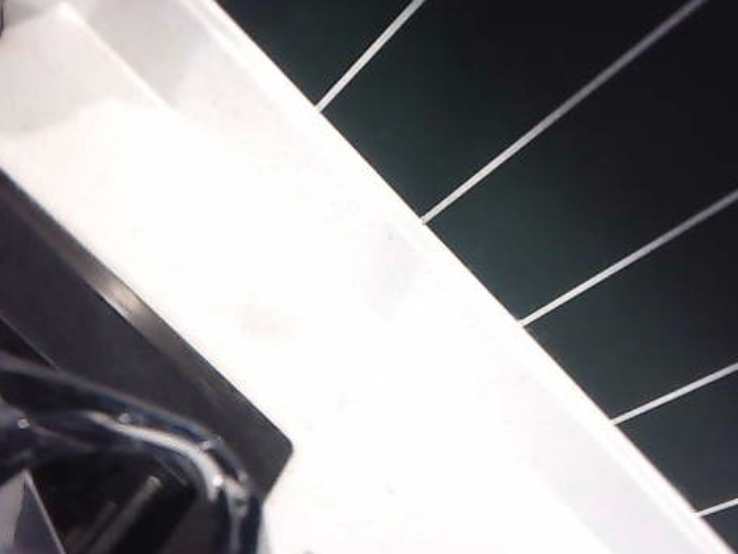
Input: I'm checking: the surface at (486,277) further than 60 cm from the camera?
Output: no
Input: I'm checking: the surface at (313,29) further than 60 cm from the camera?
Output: no
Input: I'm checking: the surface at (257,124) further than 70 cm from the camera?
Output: no
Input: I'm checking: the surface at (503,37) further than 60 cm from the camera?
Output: no
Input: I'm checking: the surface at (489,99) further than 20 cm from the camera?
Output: yes
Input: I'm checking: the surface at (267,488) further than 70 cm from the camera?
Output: no
